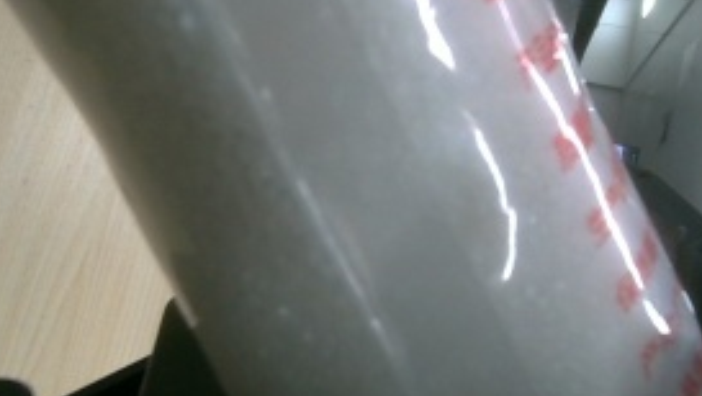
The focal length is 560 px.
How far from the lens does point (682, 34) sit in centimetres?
324.6

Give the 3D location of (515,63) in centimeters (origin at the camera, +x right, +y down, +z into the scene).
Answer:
(1.8, -1.4, 5.8)

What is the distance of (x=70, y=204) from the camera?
0.290 meters

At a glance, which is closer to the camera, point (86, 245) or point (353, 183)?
point (353, 183)

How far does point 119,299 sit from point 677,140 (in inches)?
149.59

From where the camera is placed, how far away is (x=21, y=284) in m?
0.277

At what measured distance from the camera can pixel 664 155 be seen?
347.8 centimetres

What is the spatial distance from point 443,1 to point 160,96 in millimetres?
30

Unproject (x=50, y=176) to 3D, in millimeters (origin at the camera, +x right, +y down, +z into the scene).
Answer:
(-136, -11, 273)

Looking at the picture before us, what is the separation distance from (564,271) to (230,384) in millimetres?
39

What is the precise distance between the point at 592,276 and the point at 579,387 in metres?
0.012

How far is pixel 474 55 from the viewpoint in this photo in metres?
0.056

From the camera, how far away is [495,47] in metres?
0.057

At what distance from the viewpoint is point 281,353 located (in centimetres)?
6.2

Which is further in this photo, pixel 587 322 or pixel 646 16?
pixel 646 16

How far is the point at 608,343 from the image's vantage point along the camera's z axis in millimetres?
60

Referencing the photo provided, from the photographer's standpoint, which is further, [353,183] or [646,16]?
[646,16]

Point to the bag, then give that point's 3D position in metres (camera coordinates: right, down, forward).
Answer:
(392, 176), at (0.004, -0.002, 0.056)
